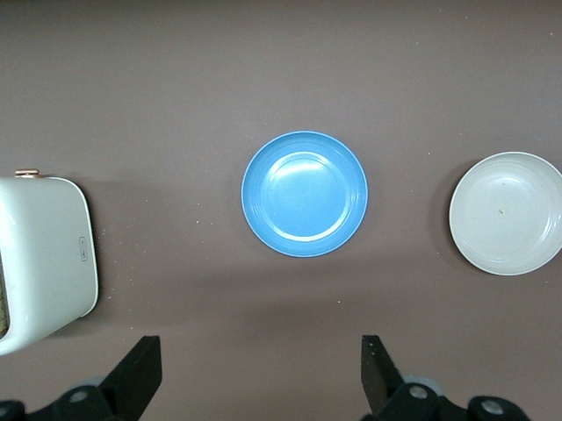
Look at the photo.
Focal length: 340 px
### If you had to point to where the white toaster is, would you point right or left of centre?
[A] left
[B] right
[A]

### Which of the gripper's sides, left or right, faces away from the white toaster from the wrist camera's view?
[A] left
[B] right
[B]

